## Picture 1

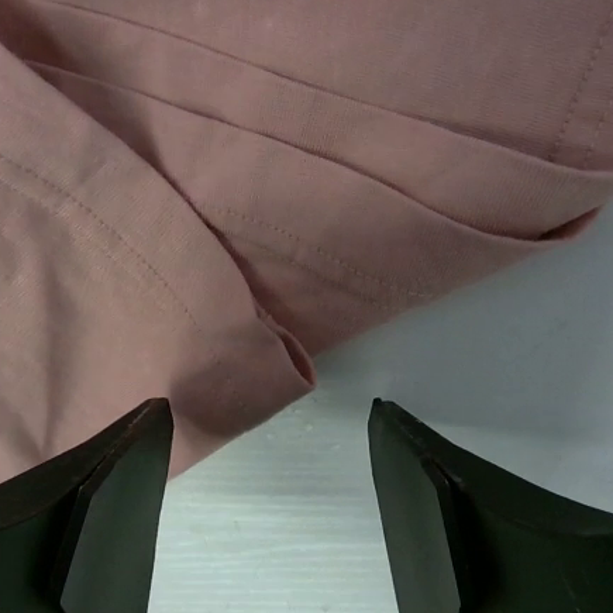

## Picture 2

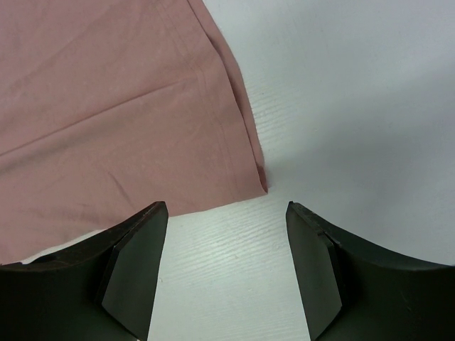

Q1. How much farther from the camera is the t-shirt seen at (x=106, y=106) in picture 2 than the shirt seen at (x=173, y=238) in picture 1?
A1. 12 cm.

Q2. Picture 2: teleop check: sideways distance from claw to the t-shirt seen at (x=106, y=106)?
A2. 11 cm to the left.

